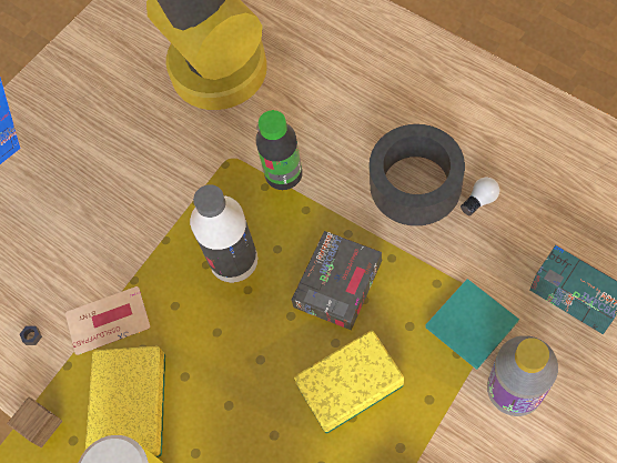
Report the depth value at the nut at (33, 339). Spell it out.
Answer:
Ninety-six centimetres
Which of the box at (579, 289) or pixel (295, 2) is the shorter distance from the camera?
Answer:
The box at (579, 289)
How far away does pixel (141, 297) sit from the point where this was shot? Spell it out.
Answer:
Ninety-eight centimetres
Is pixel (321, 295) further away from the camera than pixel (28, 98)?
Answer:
No
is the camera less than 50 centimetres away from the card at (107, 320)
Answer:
No
